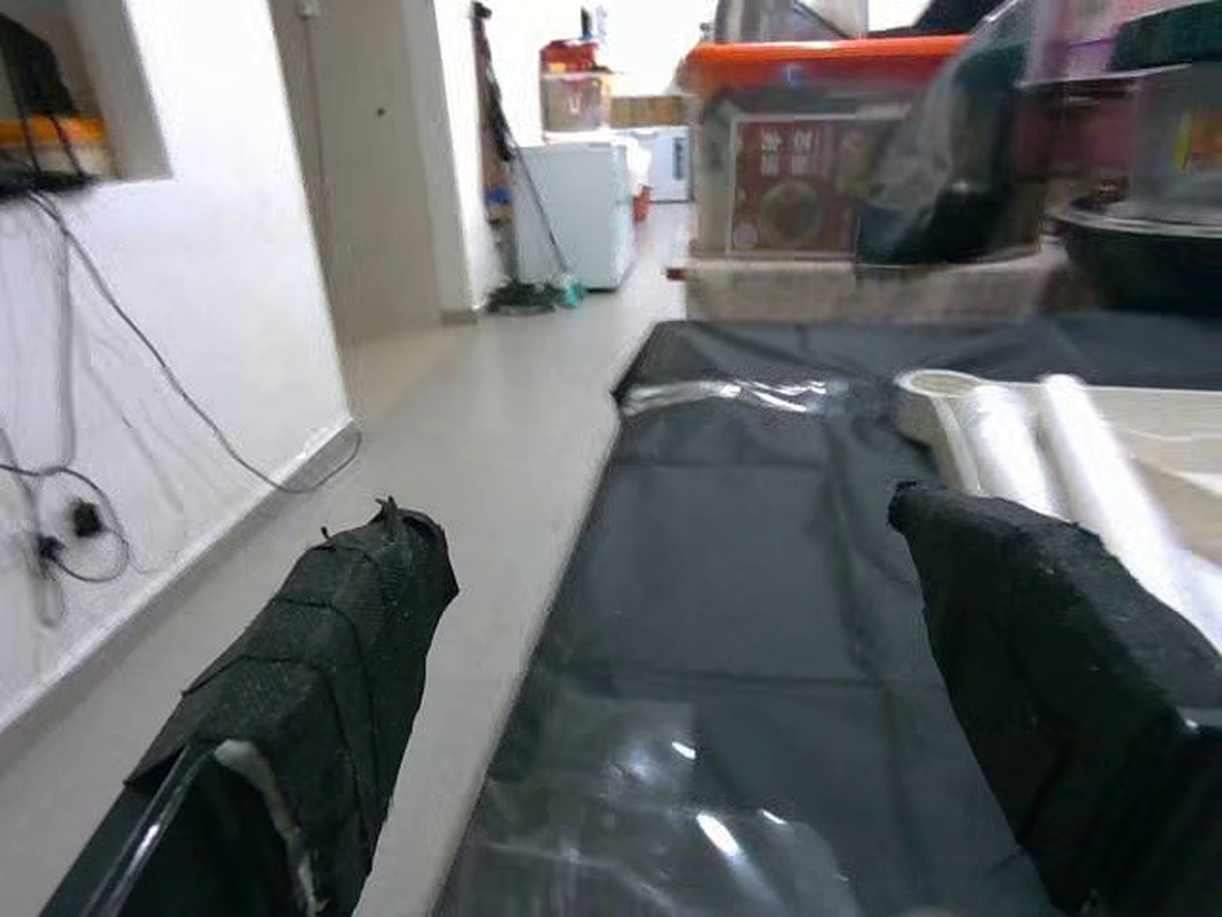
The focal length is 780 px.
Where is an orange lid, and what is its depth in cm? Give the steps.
Position in the image: (715, 67)
Edge pixels: (682, 71), (941, 61)
Size in the image = sqrt((941 - 682)**2 + (71 - 61)**2) = 259 px
Real size ~ 32.8 cm
Depth = focal length * real size / size in the image = 780 * 32.8 / 259 = 98.8 cm
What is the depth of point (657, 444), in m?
0.528
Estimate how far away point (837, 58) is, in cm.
99.2
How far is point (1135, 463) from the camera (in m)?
0.413
